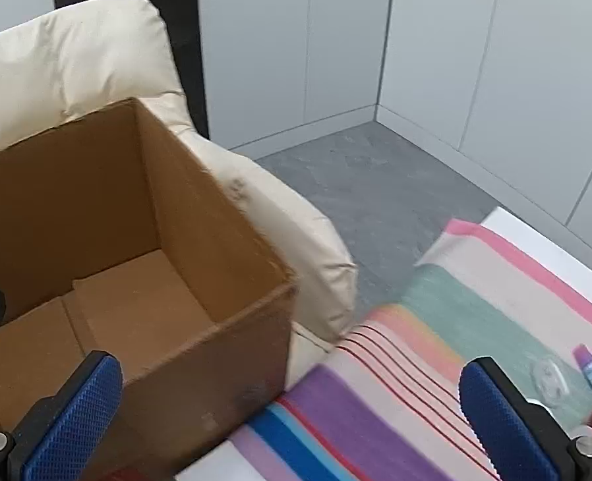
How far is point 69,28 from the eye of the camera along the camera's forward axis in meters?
0.462

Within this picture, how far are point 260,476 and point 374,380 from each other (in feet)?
0.450

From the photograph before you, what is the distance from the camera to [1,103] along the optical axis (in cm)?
43.3

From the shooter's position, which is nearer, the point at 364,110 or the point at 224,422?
the point at 224,422

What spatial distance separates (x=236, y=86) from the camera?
117.6cm

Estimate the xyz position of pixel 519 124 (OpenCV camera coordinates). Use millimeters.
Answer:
(704, -363, 1105)

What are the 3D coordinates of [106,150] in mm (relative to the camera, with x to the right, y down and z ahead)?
(-194, -93, 378)

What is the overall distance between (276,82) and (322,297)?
3.365ft

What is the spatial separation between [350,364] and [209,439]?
147 mm

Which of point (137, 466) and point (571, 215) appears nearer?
point (137, 466)

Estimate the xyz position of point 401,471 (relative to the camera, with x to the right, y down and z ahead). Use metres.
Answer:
(0.090, 0.195, 0.295)

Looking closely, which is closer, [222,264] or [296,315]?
[222,264]

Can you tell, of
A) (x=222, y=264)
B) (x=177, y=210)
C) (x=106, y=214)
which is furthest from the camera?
(x=106, y=214)

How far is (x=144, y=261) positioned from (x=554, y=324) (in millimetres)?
513

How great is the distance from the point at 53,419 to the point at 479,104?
4.579 ft

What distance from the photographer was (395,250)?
112.6 cm

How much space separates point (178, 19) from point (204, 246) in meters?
0.848

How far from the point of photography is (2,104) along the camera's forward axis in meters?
0.434

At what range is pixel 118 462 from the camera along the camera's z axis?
22.9 centimetres

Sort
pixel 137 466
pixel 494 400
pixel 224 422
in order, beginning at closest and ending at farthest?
pixel 494 400, pixel 137 466, pixel 224 422

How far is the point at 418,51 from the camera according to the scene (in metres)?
1.307

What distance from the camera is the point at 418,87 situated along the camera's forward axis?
1.390 meters

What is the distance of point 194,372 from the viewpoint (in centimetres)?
21.2
